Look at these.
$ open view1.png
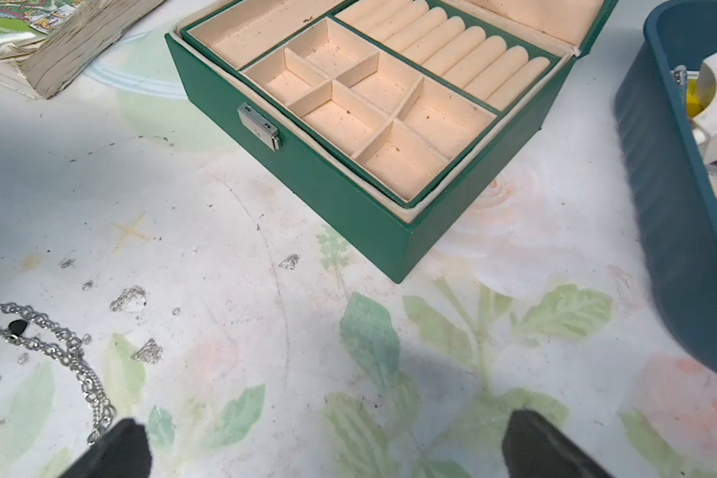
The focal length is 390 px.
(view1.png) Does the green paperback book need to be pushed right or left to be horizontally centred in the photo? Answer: Right
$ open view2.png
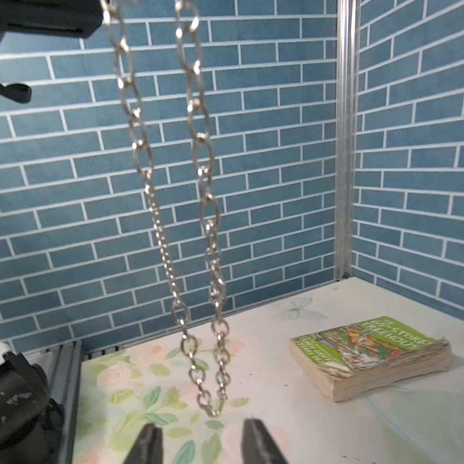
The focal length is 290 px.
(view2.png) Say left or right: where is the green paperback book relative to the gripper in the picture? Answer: Right
